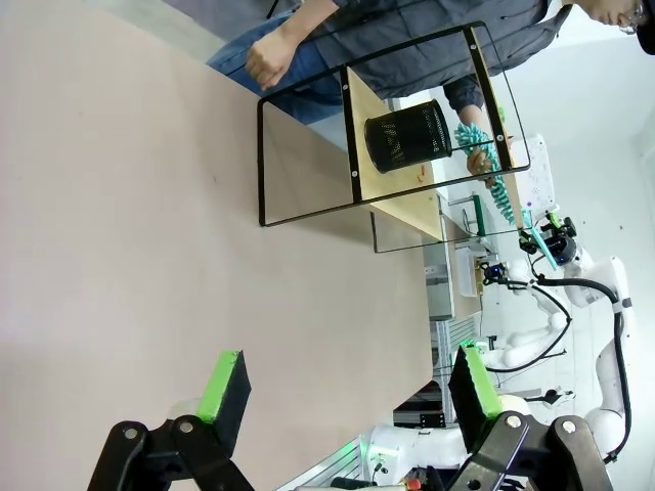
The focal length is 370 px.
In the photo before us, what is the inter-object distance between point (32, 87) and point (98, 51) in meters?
0.097

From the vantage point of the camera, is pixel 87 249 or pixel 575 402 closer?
pixel 87 249

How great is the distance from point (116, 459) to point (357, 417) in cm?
66.9

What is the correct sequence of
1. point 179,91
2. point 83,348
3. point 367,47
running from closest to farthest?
point 83,348, point 179,91, point 367,47

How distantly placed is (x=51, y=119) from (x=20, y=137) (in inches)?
1.54

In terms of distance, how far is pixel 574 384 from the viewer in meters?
2.794

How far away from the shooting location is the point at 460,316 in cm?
202.0

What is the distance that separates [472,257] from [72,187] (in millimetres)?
2359

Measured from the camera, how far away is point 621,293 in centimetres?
74.8

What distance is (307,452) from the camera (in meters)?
0.526

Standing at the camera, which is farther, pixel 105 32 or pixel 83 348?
pixel 105 32

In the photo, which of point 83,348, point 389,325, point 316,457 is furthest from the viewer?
point 389,325

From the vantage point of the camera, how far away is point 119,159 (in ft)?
1.103

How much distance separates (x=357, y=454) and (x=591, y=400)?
10.178 feet

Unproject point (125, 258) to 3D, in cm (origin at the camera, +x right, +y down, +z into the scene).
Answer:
(-20.1, 0.7, 33.2)

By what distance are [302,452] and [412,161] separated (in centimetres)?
46.4

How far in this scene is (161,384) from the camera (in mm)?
343

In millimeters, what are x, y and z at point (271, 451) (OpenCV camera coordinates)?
(-78, 280, 462)

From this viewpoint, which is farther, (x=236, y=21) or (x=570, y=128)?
(x=570, y=128)

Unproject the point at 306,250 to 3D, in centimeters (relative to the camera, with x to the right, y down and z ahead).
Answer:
(-3.5, -0.1, 61.4)

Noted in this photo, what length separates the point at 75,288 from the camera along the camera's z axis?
0.919ft

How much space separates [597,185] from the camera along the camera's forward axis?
2970 millimetres

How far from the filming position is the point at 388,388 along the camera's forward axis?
2.670 feet
